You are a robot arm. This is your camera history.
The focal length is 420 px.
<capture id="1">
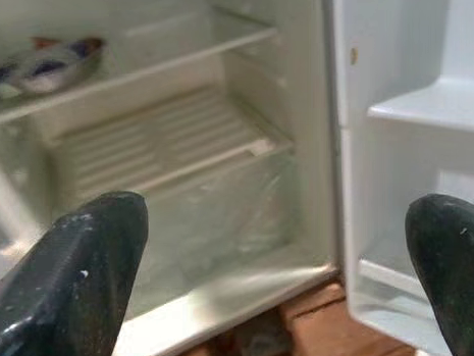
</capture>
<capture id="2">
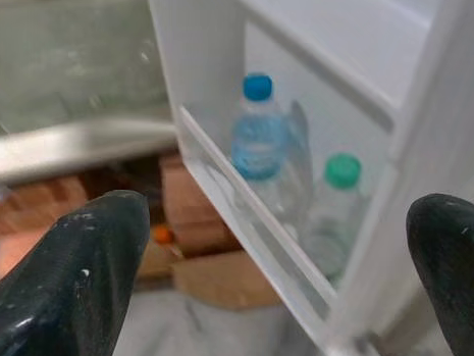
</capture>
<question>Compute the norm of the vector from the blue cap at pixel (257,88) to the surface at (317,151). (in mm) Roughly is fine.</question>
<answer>99 millimetres</answer>
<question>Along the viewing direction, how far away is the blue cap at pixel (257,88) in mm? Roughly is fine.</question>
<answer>394 millimetres</answer>
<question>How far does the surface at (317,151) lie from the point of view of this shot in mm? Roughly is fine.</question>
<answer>441 millimetres</answer>
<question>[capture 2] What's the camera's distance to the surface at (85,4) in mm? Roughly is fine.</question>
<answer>592 millimetres</answer>
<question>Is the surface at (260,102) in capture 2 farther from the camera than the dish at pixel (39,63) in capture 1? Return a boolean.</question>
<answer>False</answer>
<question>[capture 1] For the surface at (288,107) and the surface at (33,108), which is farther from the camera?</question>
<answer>The surface at (288,107)</answer>
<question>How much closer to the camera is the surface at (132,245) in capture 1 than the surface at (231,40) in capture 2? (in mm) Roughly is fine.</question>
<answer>379 millimetres</answer>
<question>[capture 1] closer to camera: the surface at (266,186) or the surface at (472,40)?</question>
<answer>The surface at (472,40)</answer>
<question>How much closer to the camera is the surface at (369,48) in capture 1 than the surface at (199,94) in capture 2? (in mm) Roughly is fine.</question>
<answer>121 millimetres</answer>
